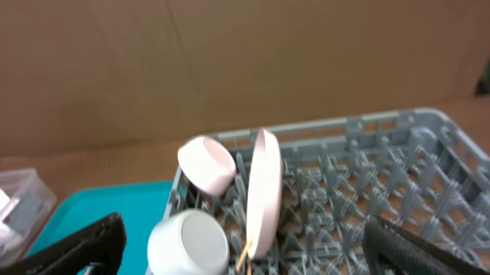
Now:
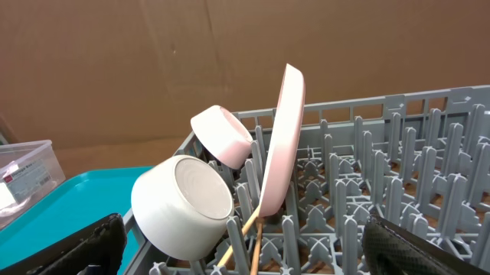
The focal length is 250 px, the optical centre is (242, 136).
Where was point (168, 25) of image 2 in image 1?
[135, 41]
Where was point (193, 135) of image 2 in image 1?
[181, 171]
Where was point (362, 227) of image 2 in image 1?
[325, 247]
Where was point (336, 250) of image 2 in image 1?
[307, 266]
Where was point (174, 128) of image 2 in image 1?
[154, 133]
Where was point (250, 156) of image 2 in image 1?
[233, 181]
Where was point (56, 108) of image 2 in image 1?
[23, 120]
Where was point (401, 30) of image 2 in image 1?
[364, 44]
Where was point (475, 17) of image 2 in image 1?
[425, 34]
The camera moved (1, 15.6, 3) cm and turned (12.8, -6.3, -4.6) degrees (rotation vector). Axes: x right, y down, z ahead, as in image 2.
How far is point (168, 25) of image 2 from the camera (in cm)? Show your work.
In image 1: (135, 41)
Lens distortion: small
Without the rotation = (135, 41) rotated by (-12.8, 6.3, 4.6) degrees = (176, 97)
Parallax in y = 97 − 25 = 72 px
Pixels from centre = 97 − 136 = -39 px
Depth = (focal length × move down − pixels from centre × move ahead) ÷ parallax = (250 × 15.6 − (-39) × 3) ÷ 72 = (3900 − (-117)) ÷ 72 = 4017 ÷ 72 = 55.8 cm
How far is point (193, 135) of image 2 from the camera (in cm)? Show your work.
In image 1: (181, 171)
Lens distortion: small
Without the rotation = (181, 171) rotated by (-12.8, 6.3, 4.6) degrees = (202, 225)
Parallax in y = 225 − 135 = 90 px
Pixels from centre = 225 − 136 = 89 px
Depth = (focal length × move down − pixels from centre × move ahead) ÷ parallax = (250 × 15.6 − 89 × 3) ÷ 90 = (3900 − 267) ÷ 90 = 3633 ÷ 90 = 40.4 cm
